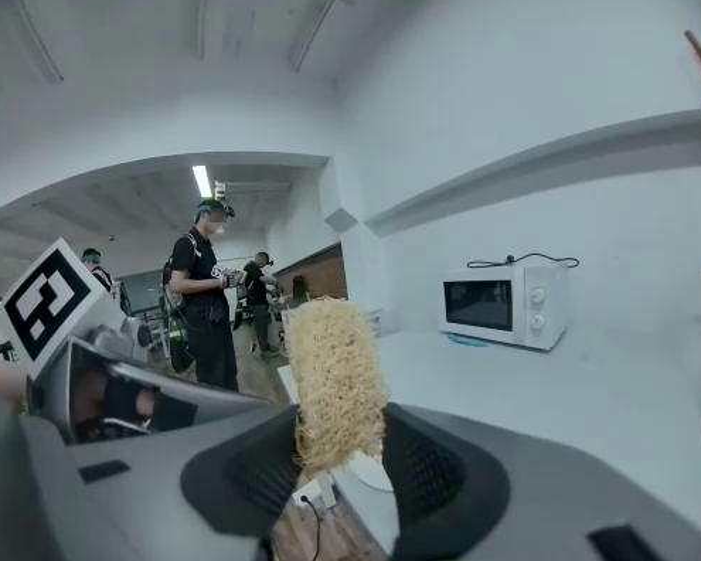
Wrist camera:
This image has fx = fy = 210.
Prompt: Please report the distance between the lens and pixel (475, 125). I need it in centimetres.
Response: approximately 86.2 centimetres

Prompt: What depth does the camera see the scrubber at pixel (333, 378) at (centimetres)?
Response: approximately 9.8 centimetres

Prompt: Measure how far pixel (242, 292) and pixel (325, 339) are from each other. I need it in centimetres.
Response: approximately 309.8 centimetres

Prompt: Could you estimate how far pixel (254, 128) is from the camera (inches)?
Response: approximately 58.3 inches

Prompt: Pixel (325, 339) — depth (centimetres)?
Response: approximately 10.9 centimetres

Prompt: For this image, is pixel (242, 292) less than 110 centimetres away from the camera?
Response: nope

